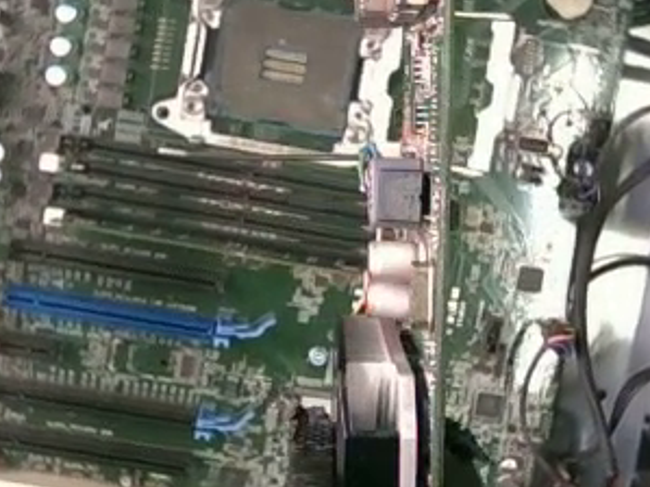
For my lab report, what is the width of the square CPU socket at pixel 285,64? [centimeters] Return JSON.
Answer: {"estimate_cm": 6.1}
